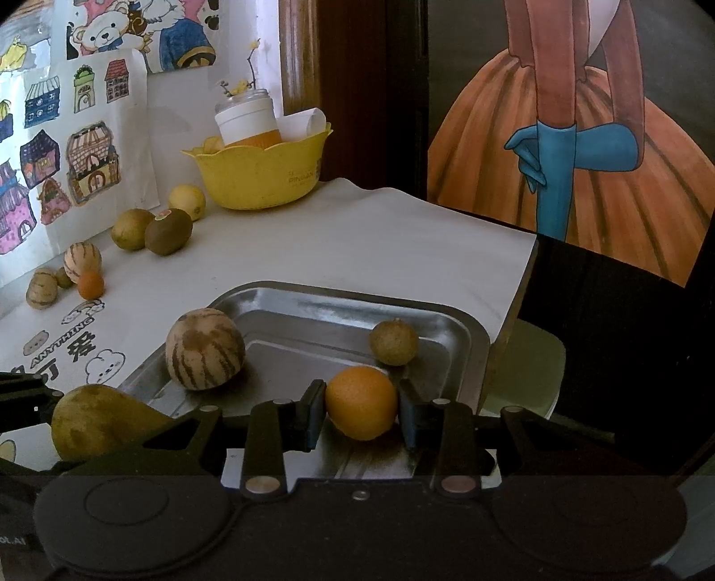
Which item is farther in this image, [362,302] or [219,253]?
[219,253]

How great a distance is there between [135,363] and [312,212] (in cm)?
28.6

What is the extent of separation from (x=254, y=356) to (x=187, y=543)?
0.181m

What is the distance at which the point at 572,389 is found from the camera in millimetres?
702

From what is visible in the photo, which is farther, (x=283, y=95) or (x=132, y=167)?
(x=283, y=95)

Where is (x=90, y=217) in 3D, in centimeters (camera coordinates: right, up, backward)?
(-36.9, 12.3, -33.1)

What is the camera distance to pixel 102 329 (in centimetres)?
23.8

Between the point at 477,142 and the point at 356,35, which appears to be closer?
the point at 356,35

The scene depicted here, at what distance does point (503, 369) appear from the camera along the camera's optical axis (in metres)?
0.538

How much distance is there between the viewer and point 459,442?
74mm

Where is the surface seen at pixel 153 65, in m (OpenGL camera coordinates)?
(-0.300, 0.350, -0.314)

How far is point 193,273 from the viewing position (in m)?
0.309

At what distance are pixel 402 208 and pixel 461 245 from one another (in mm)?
116

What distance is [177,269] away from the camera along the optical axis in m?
0.318

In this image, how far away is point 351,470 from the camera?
14.3 centimetres

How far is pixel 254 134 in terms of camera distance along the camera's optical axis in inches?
14.88

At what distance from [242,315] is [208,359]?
81 mm

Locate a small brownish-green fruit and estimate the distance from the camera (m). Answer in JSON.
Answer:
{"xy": [393, 342], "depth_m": 0.181}
